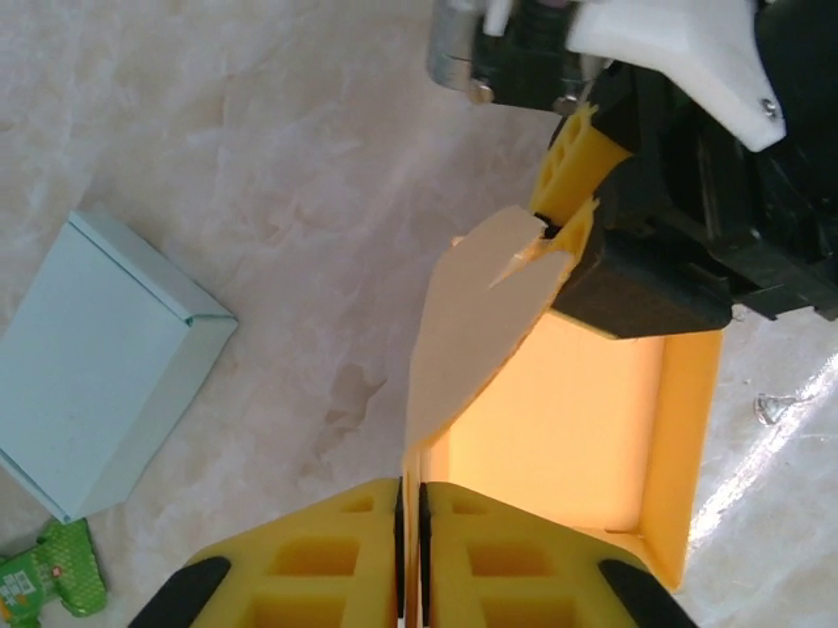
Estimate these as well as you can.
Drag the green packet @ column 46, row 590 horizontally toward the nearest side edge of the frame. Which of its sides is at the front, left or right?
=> left
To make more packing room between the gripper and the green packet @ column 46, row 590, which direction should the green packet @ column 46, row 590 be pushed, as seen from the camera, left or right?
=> left
